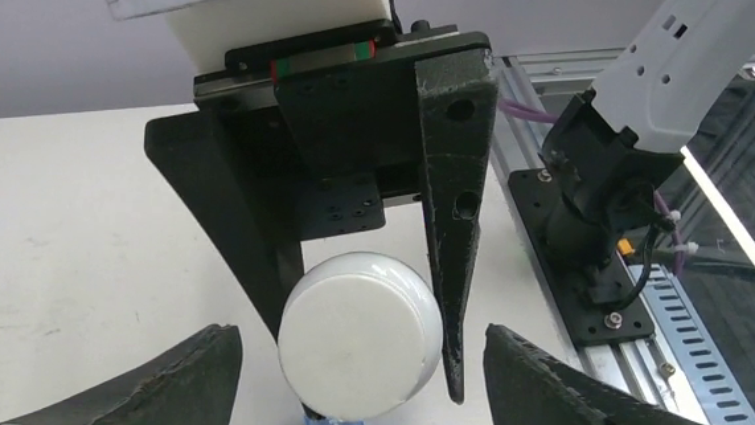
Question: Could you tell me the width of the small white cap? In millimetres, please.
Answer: about 45 mm

